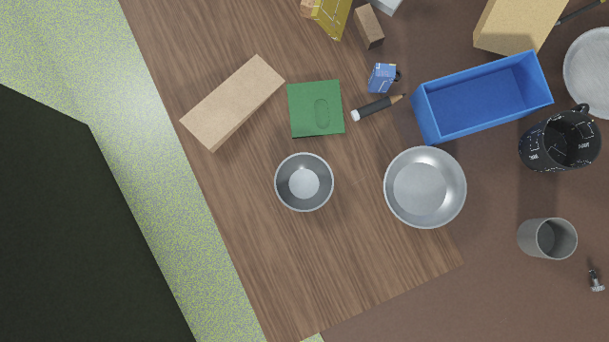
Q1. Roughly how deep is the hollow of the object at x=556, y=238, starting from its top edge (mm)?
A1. About 58mm

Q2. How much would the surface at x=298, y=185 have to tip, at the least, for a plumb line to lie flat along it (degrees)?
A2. About 90°

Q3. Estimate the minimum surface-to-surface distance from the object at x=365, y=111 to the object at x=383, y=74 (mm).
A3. About 6mm

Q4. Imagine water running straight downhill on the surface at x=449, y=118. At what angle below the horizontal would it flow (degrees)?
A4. About 0°

